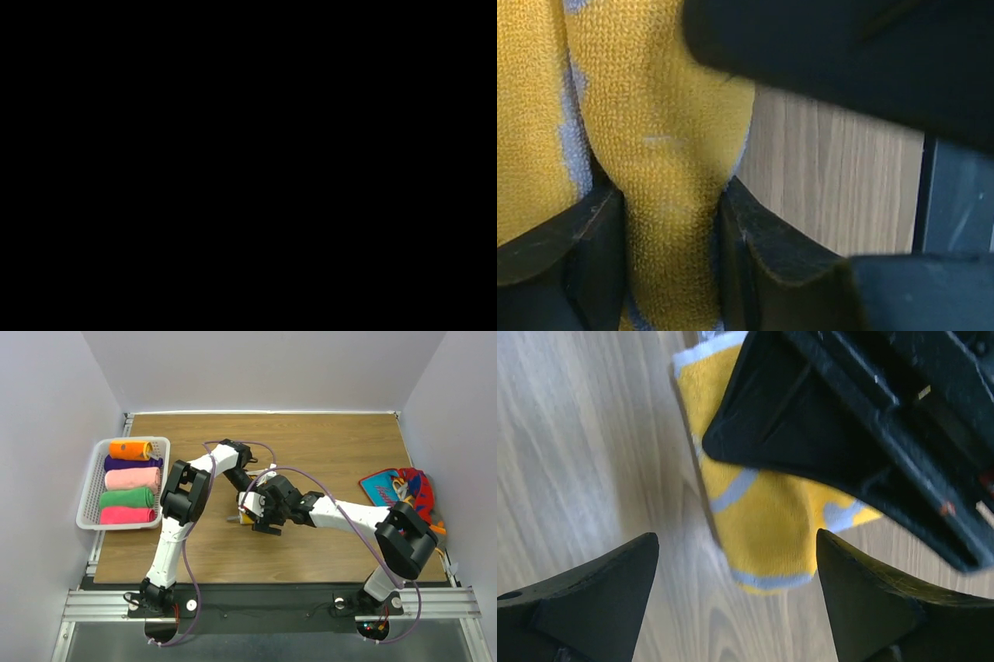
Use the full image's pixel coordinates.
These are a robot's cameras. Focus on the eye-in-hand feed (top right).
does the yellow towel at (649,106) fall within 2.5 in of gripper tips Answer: yes
